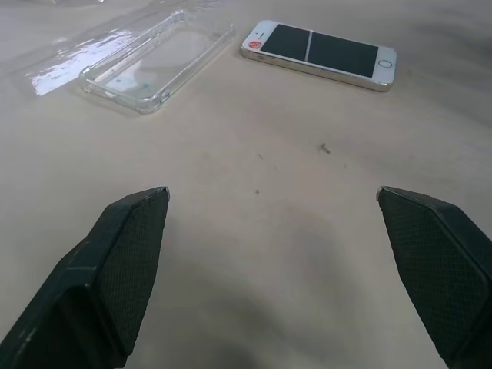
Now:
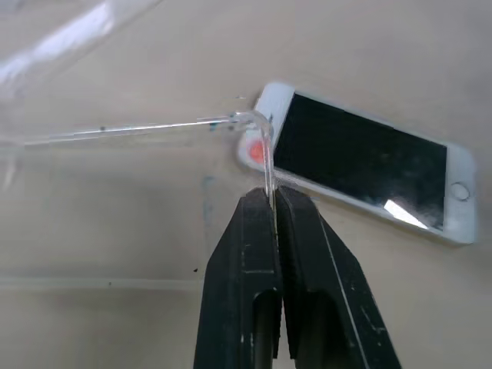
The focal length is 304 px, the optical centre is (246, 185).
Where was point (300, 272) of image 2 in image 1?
on the gripper
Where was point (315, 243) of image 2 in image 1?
on the gripper
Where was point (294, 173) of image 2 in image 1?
[275, 53]
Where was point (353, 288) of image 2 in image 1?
on the gripper
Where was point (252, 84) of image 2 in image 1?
[251, 21]
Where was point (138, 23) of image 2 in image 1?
out of view
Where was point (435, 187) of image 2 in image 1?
[368, 62]
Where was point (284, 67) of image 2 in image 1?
[272, 15]
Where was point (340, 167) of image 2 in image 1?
[305, 52]
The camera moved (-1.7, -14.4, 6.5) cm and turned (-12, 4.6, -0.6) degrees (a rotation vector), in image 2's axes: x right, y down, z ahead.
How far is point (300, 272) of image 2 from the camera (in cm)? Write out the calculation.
In image 1: it moves with the camera, so can't triangulate
Depth ≈ 6.2 cm
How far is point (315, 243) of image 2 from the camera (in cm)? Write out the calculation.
In image 1: it moves with the camera, so can't triangulate
Depth ≈ 6.7 cm
